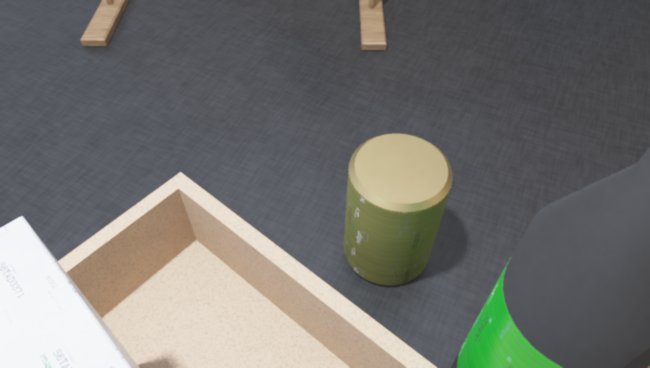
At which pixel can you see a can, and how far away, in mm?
[394, 207], 338 mm

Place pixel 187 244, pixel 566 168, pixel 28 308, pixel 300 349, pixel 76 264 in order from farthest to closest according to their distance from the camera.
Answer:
pixel 566 168 → pixel 187 244 → pixel 300 349 → pixel 76 264 → pixel 28 308

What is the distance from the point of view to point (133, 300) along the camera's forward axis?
0.408 metres

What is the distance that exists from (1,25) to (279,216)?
48.5 cm

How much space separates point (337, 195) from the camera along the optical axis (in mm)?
482

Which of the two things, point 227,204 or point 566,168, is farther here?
point 566,168

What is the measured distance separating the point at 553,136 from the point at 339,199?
24.3 cm

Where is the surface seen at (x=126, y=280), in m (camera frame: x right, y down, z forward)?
(-0.157, 0.076, 0.398)

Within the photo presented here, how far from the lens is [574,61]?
2.022 feet

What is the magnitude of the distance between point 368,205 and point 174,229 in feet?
0.551

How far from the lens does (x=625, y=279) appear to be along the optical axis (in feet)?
0.616

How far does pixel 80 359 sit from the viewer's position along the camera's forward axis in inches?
7.40

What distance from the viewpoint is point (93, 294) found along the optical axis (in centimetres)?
37.6

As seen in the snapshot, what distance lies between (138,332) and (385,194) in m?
0.219

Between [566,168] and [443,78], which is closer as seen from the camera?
[566,168]

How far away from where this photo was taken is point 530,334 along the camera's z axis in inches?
9.14

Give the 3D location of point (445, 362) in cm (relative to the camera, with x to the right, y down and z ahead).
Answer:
(9.1, 13.4, 38.1)

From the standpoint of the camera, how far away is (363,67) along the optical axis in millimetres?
606
